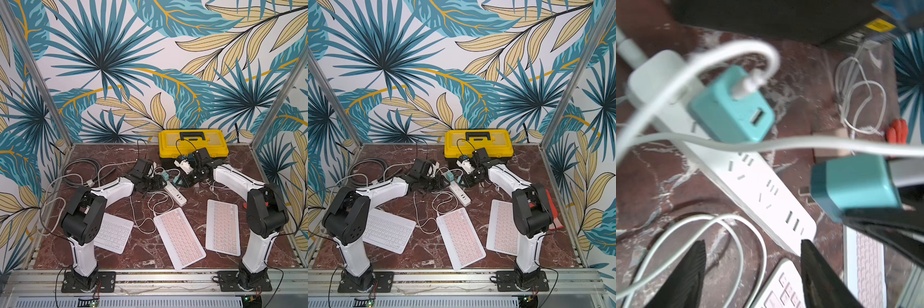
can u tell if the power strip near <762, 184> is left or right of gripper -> right
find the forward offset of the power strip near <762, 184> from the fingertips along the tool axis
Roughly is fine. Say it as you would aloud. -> seventy-three millimetres
